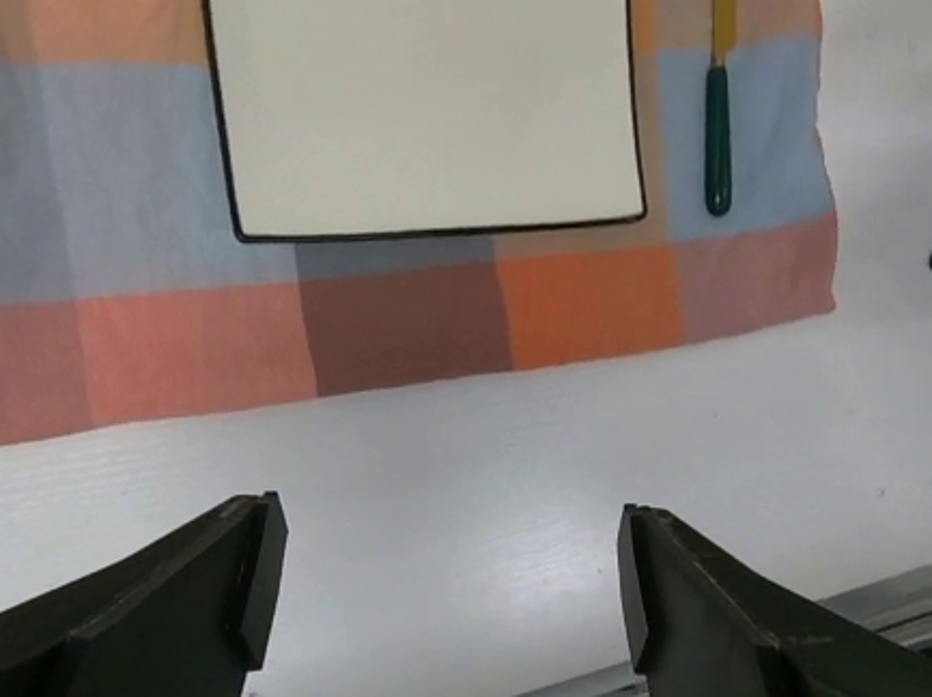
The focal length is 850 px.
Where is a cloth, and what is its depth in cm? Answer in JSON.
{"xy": [89, 282], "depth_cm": 38.9}
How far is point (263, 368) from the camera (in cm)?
41.7
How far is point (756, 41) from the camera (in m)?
0.467
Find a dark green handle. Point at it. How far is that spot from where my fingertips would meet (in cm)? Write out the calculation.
Where the fingertips would meet: at (445, 519), depth ≈ 14.9 cm
Dark green handle: at (717, 84), depth ≈ 46.5 cm
Forward = object depth − fingertip depth = 46.5 − 14.9 = 31.6 cm
Right of the fingertips ≈ 13.7 cm
Down from the fingertips ≈ -20.5 cm
Total distance = √(forward² + right² + down²) = √(31.6² + 13.7² + (-20.5)²) = 40.1 cm
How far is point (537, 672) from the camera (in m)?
0.494
